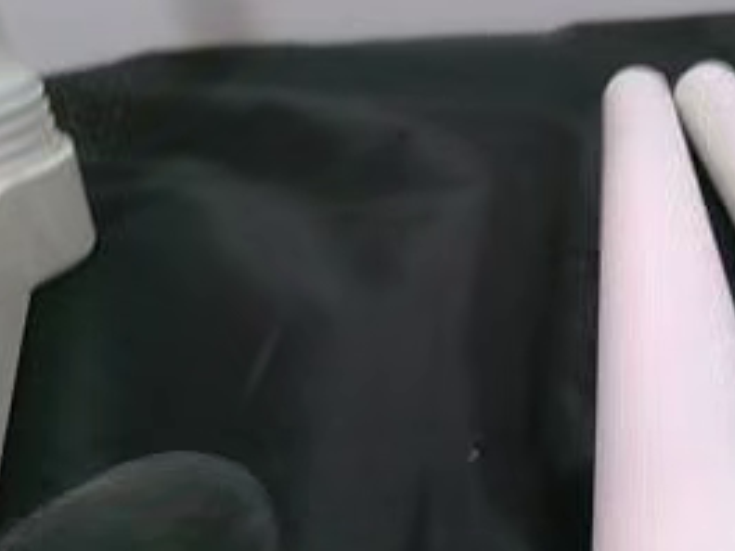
Given 10 cm, is point (57, 449) nearer the camera than that?
=> no
Tell me if point (151, 544) is farther away than point (569, 482).
=> no
Check which of point (204, 493) and point (488, 446) is farther from the camera.
=> Point (488, 446), it's more distant.
How much is the distance from point (488, 446) to point (204, 493)?
=> My estimate is 14 cm.
